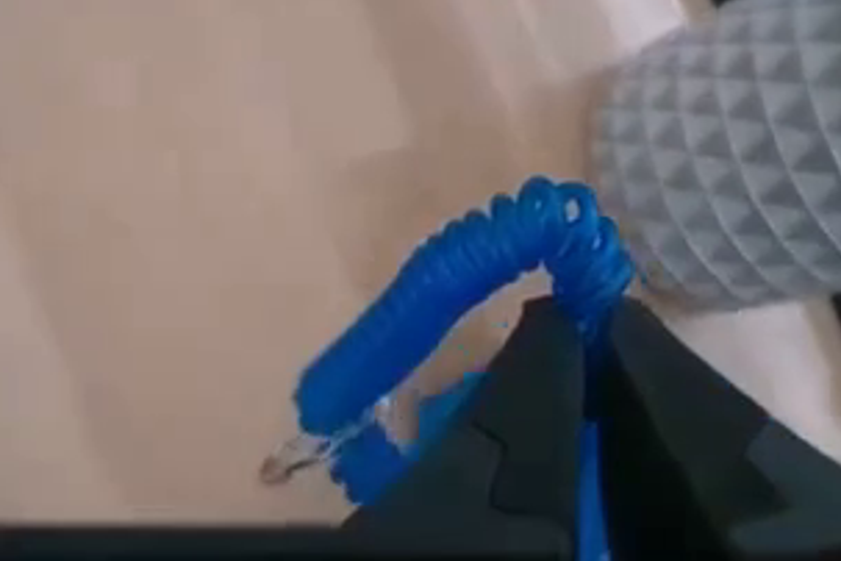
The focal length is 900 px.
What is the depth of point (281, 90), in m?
0.296
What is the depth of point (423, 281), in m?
0.110
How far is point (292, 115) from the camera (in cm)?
29.7
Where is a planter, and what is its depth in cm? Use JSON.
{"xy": [764, 204], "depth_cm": 33.3}
